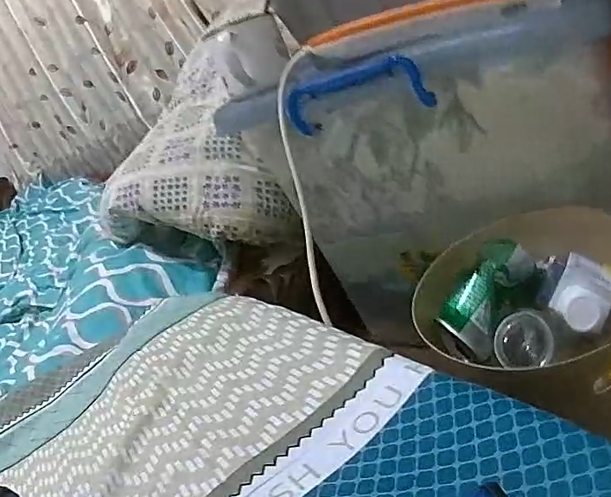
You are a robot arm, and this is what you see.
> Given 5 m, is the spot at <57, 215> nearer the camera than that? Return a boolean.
true
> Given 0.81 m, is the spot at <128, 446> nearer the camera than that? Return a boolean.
true
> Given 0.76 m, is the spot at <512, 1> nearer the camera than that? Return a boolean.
true
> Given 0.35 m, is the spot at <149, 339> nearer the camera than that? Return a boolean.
false
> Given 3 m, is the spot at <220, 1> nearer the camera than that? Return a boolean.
true
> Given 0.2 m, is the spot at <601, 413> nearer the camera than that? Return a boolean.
false
